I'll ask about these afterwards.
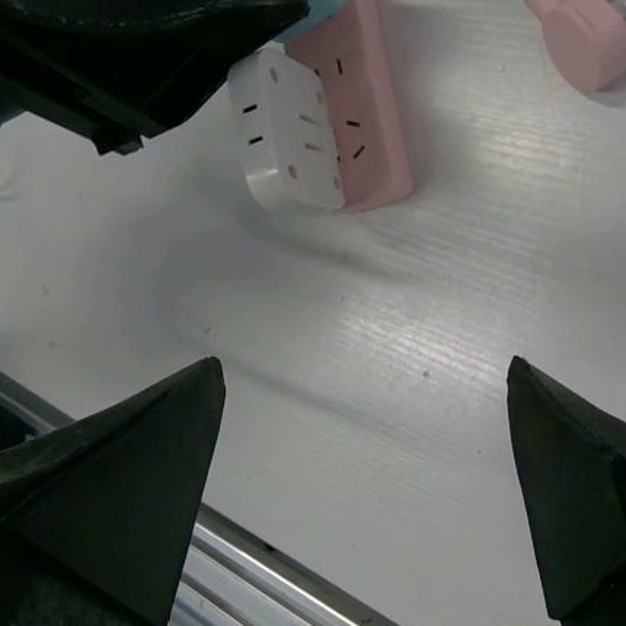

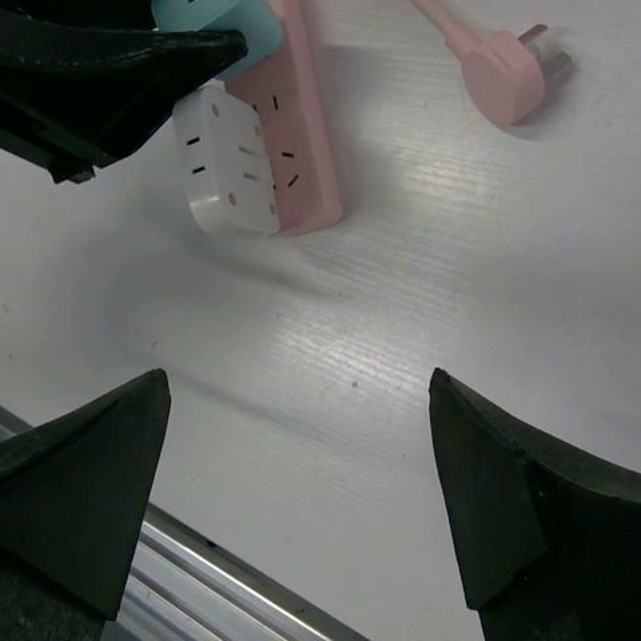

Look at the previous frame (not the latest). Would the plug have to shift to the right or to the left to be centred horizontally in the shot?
left

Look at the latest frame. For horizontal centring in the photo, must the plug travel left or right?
left

